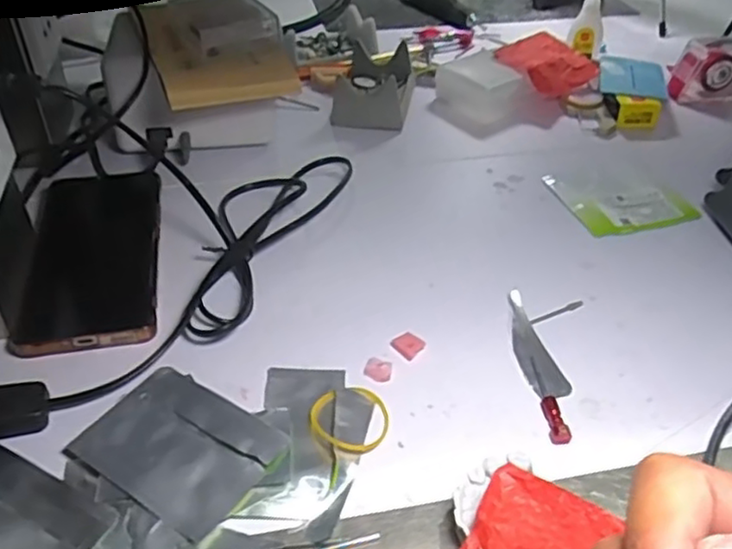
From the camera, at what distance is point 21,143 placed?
547 mm

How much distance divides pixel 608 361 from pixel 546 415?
0.062 m

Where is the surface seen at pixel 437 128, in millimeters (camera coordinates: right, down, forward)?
(63, -130, 591)

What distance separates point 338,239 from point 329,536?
0.704 feet

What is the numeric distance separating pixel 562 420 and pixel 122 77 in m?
0.393

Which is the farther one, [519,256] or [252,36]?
[252,36]

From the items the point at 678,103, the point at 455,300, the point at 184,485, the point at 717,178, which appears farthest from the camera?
the point at 678,103

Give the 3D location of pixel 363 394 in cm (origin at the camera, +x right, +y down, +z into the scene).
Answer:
(-0.1, 6.4, 35.9)

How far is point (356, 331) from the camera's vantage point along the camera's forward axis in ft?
1.305

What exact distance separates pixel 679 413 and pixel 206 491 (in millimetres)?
246

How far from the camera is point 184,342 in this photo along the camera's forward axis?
1.245 ft

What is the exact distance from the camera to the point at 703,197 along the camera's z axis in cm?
49.2

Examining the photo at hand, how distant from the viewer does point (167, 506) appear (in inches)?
11.92

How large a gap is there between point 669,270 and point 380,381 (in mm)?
221

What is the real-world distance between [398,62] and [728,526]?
1.776 ft

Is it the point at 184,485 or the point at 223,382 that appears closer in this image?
the point at 184,485

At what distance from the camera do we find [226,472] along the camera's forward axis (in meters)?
0.316

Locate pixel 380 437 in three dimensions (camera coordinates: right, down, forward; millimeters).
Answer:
(7, 83, 339)

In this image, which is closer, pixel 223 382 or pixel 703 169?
pixel 223 382

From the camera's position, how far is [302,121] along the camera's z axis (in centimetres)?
59.4

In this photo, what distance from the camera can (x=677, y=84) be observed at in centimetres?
62.8

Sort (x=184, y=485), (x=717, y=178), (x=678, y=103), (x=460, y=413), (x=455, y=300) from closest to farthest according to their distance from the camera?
1. (x=184, y=485)
2. (x=460, y=413)
3. (x=455, y=300)
4. (x=717, y=178)
5. (x=678, y=103)

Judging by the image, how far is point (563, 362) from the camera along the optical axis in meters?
0.381
